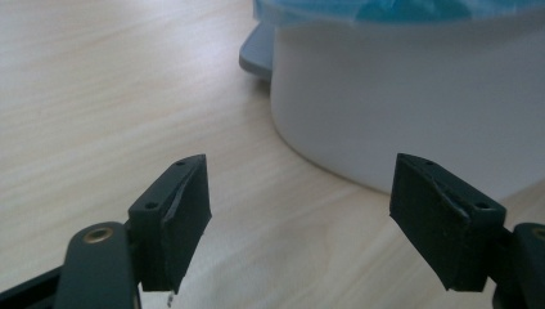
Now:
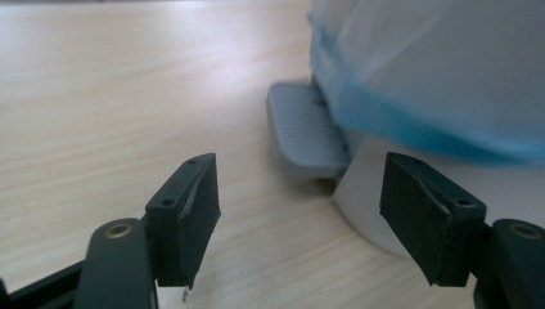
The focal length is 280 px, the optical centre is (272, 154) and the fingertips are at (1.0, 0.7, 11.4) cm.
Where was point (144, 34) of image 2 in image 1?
[102, 5]
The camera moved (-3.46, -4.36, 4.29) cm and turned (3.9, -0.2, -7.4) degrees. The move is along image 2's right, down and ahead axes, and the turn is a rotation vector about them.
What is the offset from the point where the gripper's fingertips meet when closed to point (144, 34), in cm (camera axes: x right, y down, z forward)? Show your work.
Same point in image 1: (102, 5)
Lens distortion: small
Without the rotation = (102, 5) rotated by (-3.9, 0.2, 7.4) degrees = (128, 9)
Disparity in y = 9 - 34 = -25 px
Pixels from centre = 9 - 154 = -145 px
Depth = (focal length × move down - pixels from centre × move ahead) / disparity = (280 × (-4.36) - (-145) × 4.29) / (-25) = (-1220.8 - (-622.05)) / (-25) = -598.75 / (-25) = 23.9 cm
Right of the camera ≈ -11.0 cm
Down from the camera ≈ -10.4 cm
Offset = (right, down, depth) - fingertips = (-11.0, -10.4, 23.9) - (1.0, 0.7, 11.4) = (-12.0, -11.1, 12.5) cm
Between the fingers? no
